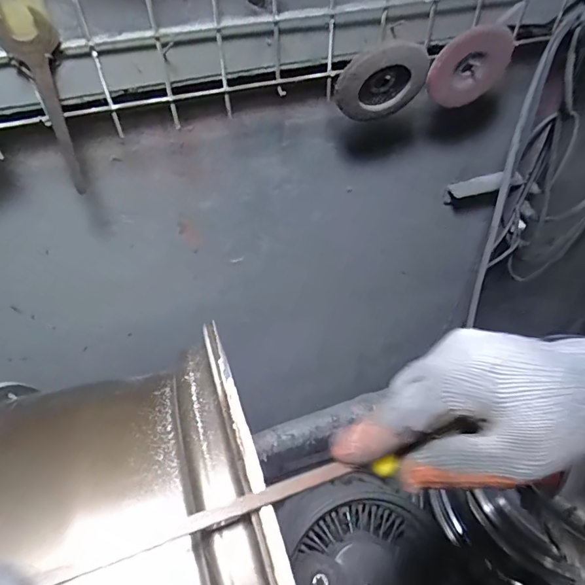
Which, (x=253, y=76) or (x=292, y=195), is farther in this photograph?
(x=292, y=195)

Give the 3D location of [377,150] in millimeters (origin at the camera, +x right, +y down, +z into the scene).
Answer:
(115, -194, 583)

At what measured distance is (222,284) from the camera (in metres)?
0.69

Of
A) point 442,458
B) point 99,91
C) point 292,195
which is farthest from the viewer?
point 292,195

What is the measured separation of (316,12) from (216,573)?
455 millimetres

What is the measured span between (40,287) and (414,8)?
559mm

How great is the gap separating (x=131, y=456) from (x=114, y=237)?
1.159 ft

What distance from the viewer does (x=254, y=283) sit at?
0.70m

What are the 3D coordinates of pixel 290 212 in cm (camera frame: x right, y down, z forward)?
(-0.2, -11.7, 62.3)

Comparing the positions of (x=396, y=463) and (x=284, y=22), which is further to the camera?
(x=284, y=22)

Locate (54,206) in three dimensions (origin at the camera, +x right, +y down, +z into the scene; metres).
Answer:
(-0.281, -0.102, 0.506)

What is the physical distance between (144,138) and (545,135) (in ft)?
1.77

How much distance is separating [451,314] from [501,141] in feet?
1.27

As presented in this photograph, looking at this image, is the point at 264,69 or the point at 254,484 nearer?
the point at 254,484

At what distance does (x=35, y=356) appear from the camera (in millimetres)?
654

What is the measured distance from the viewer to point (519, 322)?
1.19 m

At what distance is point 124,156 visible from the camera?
1.610ft

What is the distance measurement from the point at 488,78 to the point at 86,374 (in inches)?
28.14

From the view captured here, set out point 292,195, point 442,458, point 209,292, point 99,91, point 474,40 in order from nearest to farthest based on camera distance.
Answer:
point 442,458 < point 99,91 < point 474,40 < point 292,195 < point 209,292

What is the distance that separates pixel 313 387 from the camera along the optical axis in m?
0.94

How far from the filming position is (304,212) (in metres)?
0.63

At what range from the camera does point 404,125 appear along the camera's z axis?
55.6 centimetres

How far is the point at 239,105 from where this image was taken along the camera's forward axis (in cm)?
48.7
